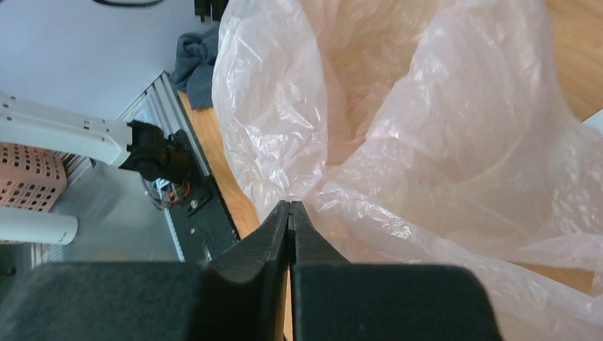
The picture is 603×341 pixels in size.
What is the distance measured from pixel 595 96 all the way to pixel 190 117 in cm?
68.7

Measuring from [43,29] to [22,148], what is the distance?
0.364m

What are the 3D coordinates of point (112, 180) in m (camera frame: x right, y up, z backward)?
(-0.465, -0.024, -0.786)

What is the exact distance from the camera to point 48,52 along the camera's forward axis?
654mm

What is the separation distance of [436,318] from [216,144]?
647 millimetres

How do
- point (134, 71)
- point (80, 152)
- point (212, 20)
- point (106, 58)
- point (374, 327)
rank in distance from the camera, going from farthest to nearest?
1. point (134, 71)
2. point (106, 58)
3. point (80, 152)
4. point (212, 20)
5. point (374, 327)

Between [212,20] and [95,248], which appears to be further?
[95,248]

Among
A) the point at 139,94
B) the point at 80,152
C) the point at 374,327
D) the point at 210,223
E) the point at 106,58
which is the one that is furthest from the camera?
the point at 139,94

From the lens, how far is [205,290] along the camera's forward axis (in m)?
0.034

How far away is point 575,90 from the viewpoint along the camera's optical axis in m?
0.383

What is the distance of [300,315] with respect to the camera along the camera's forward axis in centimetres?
3.1

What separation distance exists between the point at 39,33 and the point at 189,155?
0.376 m

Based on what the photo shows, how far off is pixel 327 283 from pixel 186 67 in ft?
2.488

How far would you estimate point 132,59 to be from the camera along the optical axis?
2.454 ft

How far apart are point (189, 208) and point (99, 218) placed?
30.6 cm

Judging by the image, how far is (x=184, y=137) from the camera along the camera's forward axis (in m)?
0.693

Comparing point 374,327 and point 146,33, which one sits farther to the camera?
point 146,33

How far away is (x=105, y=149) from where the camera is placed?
0.500m

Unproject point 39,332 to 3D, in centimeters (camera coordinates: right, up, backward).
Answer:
(-2.4, -1.5, -3.0)

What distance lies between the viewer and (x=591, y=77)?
378 mm

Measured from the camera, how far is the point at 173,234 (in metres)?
0.629

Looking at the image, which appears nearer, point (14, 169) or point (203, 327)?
point (203, 327)

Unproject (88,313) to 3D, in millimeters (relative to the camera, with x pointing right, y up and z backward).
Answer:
(-20, -14, -31)
